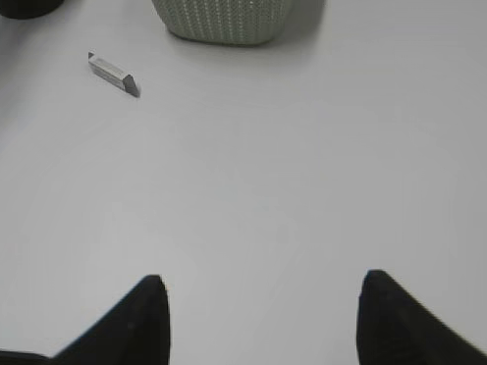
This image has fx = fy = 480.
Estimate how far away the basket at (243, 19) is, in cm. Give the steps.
Actual size ≈ 11.9 cm
Edges: (161, 18), (286, 18)
Apparent size = 286 − 161 = 125 px
Distance = focal length × actual size / apparent size = 480 × 11.9 / 125 = 45.7 cm
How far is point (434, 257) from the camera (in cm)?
36.2
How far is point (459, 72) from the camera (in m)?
0.463
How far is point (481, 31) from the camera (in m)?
0.493
